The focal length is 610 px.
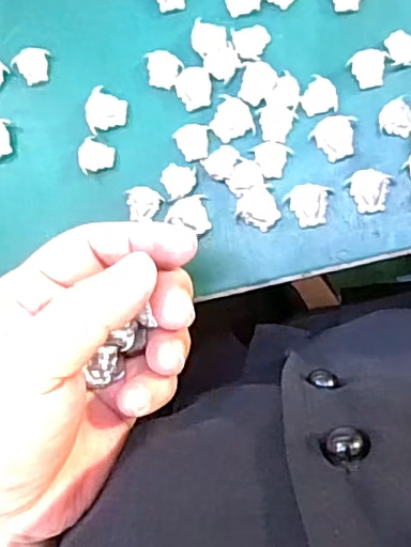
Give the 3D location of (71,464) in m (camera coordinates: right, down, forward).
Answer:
(-0.045, 0.064, 0.212)

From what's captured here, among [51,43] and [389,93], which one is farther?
[51,43]

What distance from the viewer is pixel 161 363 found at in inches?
8.43

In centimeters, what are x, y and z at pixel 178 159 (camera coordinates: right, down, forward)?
(-1.1, -4.8, 25.9)

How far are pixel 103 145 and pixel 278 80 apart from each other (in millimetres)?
79

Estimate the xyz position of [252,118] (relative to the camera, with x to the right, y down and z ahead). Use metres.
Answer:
(0.019, -0.065, 0.253)

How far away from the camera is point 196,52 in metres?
0.26

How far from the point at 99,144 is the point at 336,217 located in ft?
0.35

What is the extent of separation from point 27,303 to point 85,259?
25mm

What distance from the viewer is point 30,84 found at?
0.903ft

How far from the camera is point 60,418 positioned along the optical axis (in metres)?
0.19

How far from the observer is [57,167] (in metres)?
0.28

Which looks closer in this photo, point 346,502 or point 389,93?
point 346,502

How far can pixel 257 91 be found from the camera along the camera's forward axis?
9.95 inches

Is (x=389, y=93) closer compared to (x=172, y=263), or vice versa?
(x=172, y=263)

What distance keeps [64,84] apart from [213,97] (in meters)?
0.07

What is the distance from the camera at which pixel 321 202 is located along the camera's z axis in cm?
24.5

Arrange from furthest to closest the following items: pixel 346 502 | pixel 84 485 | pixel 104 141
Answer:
pixel 104 141, pixel 84 485, pixel 346 502

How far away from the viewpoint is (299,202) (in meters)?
0.25

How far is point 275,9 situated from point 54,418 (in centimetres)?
18.4

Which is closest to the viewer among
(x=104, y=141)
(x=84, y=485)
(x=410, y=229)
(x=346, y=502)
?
(x=346, y=502)

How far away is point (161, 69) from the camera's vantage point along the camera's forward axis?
0.26 m

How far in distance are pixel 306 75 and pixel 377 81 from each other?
2.9 cm
